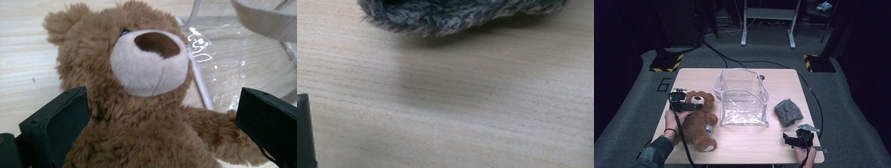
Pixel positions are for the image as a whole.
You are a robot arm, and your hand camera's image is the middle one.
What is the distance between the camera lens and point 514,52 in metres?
0.119

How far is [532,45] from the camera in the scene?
12.0 cm

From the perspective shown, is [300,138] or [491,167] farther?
[491,167]

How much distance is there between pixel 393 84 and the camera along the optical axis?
0.383 ft

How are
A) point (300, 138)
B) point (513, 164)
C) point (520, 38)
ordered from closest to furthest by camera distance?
point (300, 138)
point (513, 164)
point (520, 38)

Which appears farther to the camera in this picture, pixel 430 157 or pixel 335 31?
pixel 335 31

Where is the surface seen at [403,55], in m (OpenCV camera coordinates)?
(-0.016, -0.011, 0.122)

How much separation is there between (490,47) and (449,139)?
3.9cm

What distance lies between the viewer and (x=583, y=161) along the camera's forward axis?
0.323 feet

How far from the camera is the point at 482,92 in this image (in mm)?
112

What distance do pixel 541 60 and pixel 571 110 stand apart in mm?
22

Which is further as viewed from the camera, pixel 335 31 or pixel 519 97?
pixel 335 31

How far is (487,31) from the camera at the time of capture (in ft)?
0.408

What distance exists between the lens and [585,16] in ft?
0.405

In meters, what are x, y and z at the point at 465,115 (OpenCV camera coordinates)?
(0.007, 0.011, 0.109)

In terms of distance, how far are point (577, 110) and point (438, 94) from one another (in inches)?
1.87

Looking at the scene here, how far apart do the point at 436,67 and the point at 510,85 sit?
0.092 ft

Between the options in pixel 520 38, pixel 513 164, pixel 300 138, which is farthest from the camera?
pixel 520 38

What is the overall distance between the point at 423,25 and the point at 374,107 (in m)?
0.035

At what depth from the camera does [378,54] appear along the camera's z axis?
0.124 m

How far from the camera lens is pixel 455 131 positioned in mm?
106

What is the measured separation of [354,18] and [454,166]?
0.250ft

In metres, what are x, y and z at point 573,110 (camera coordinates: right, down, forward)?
(0.043, 0.009, 0.106)
